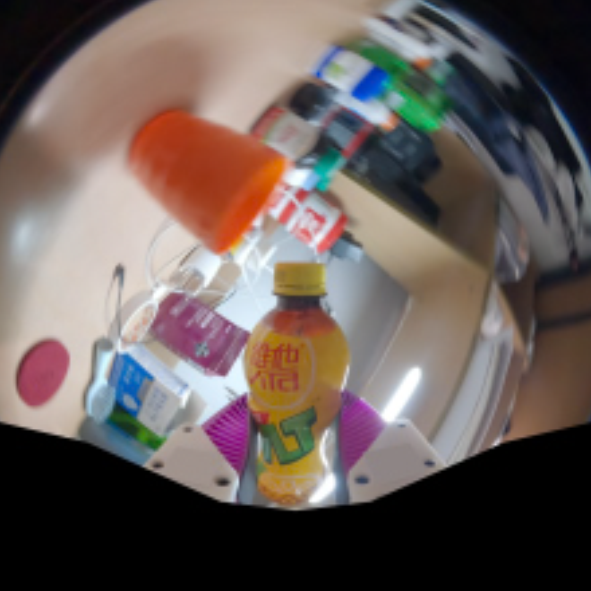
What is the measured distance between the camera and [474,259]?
0.351 meters

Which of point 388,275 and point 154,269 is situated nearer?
point 154,269

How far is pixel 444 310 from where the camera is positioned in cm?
42.2

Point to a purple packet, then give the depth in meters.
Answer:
(189,331), 0.370 meters

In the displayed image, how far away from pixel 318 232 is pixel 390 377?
0.336 metres

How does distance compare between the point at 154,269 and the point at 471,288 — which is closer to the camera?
the point at 154,269

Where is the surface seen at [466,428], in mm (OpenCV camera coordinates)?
(253, 197, 230)

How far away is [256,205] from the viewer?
0.511ft

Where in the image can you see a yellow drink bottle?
[291, 374]

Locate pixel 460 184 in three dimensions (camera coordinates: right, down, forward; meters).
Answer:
(0.514, -0.349, 0.527)

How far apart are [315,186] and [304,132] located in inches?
7.41

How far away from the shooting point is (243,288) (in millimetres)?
577

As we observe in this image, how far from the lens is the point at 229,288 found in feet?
1.527

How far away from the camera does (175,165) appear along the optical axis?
0.329ft

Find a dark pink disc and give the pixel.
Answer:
(41, 369)

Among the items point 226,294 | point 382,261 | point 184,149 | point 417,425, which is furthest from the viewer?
point 382,261

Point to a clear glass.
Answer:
(189, 261)

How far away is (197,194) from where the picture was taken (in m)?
0.102

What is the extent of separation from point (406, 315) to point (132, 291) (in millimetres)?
576

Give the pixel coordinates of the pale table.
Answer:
(89, 213)

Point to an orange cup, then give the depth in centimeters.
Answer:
(216, 165), 9.8 centimeters

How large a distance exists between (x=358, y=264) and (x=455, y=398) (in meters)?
0.486

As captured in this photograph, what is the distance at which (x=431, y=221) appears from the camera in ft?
2.401
